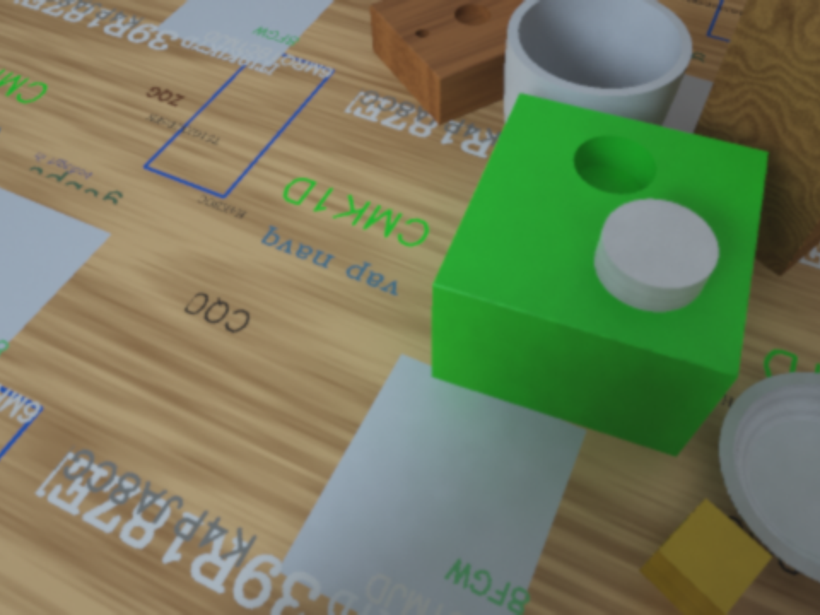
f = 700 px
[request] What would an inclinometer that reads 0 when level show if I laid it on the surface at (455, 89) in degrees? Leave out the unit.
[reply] 90
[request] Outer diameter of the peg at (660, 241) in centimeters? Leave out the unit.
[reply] 3.5
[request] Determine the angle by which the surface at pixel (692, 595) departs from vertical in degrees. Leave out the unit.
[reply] 1
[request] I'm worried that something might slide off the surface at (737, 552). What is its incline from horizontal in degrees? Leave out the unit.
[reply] 0
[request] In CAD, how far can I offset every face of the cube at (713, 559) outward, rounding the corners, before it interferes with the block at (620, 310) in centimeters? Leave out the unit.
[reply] 2.3
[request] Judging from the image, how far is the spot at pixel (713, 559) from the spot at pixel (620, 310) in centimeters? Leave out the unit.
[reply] 7.9
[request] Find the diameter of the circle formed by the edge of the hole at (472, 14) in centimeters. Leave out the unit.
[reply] 1.9
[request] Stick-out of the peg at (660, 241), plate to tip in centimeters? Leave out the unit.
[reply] 1.2
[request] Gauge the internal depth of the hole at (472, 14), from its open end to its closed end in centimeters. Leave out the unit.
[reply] 0.5
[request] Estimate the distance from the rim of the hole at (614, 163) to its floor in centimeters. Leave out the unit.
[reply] 1.5
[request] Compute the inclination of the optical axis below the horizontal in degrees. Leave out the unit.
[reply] 56
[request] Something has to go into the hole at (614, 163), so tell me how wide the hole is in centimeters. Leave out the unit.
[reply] 2.9
